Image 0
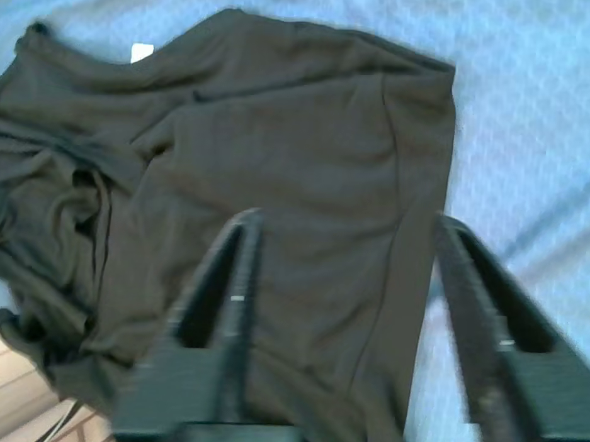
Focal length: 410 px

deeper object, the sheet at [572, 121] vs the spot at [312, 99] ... The spot at [312, 99]
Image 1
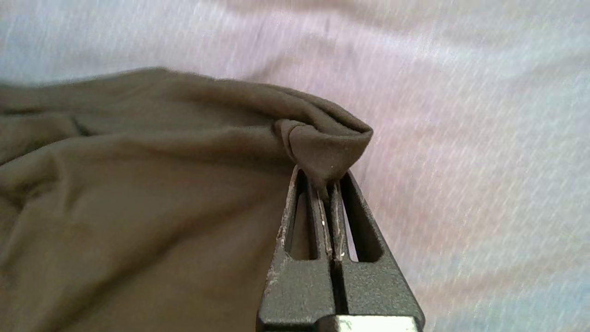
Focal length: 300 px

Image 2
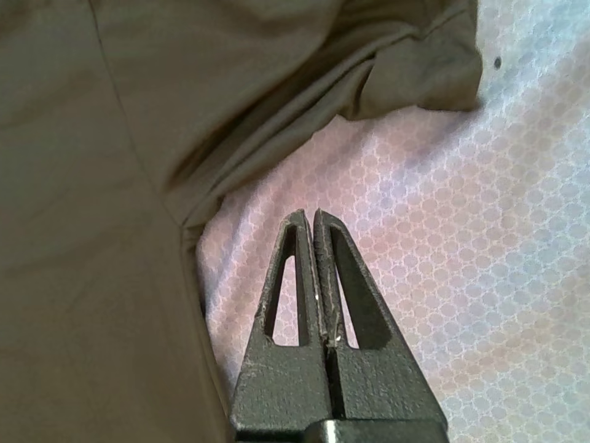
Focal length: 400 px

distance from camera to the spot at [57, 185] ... 10 inches
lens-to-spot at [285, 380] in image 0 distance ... 11 inches
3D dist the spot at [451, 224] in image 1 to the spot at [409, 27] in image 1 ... 5 inches
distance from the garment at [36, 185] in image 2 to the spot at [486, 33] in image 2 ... 11 inches
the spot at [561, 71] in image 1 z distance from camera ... 8 inches
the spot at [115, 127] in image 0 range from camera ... 12 inches
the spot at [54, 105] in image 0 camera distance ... 13 inches
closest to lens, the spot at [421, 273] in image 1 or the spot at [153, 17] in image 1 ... The spot at [421, 273] in image 1
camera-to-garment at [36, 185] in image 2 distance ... 10 inches
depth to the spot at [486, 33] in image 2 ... 8 inches
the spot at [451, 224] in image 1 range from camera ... 8 inches
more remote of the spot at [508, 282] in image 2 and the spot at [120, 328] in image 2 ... The spot at [120, 328] in image 2
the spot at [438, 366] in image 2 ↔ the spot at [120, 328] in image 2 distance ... 8 inches
